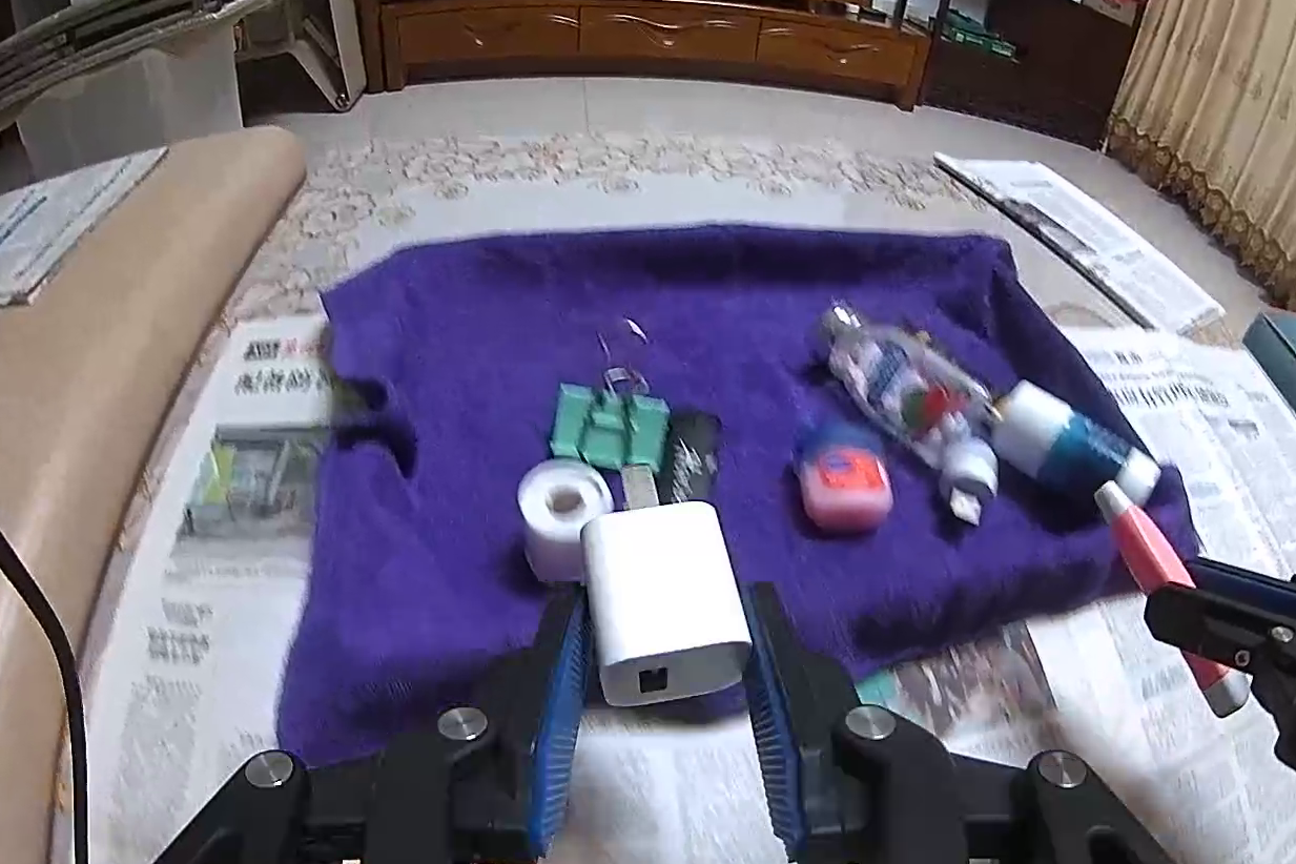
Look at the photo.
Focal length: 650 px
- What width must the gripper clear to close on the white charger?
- 2.5 cm
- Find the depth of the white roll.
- I'd estimate 20.4 cm.
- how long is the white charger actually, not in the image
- I'd guess 3.5 cm.
